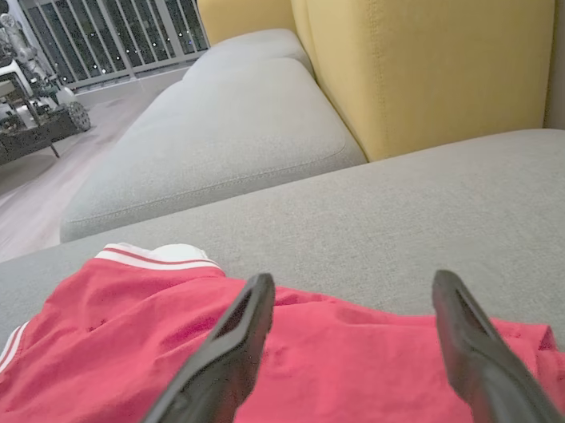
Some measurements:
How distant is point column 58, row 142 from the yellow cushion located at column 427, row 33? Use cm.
299.1 cm.
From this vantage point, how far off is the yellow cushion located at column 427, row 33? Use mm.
574 mm.
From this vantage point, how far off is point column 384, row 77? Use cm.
61.9 cm.
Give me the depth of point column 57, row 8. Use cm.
387.7 cm.
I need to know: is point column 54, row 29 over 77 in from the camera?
Yes.
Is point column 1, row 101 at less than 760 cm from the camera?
Yes.
